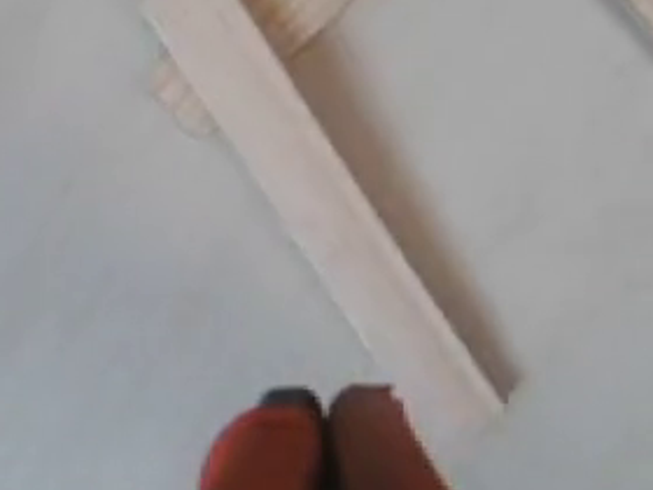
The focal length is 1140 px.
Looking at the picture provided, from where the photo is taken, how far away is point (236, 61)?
222 millimetres

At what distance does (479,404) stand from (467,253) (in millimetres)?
30

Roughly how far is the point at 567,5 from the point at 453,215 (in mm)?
48

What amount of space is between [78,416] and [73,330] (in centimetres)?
1.9

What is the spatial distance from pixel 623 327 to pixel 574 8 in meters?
0.065

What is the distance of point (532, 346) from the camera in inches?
9.29

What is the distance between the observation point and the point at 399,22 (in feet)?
0.751

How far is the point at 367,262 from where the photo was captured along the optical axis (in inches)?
8.92

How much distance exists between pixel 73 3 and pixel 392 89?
70mm

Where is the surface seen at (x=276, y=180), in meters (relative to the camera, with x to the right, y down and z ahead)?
(-0.010, -0.013, 0.225)

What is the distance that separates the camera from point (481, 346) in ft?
0.776

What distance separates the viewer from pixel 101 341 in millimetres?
250

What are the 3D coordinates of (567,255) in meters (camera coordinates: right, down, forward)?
(0.049, 0.002, 0.232)

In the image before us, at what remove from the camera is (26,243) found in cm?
24.9

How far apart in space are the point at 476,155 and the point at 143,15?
0.075 meters

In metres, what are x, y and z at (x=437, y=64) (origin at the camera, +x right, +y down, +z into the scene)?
(0.022, -0.036, 0.229)

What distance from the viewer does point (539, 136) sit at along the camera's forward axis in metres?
0.229

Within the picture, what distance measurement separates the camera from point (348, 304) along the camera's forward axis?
0.753 ft
